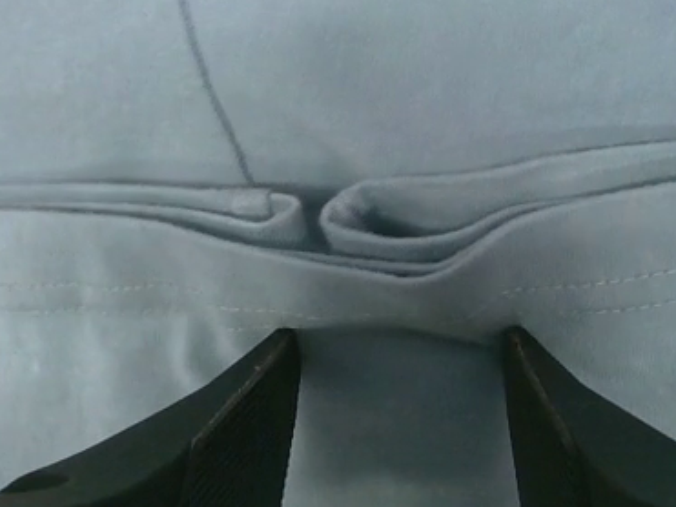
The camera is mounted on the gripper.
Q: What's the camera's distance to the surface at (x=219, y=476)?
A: About 0.099 metres.
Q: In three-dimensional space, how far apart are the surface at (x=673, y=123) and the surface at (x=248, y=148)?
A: It's about 0.087 metres.
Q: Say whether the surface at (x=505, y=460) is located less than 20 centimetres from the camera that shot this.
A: Yes.
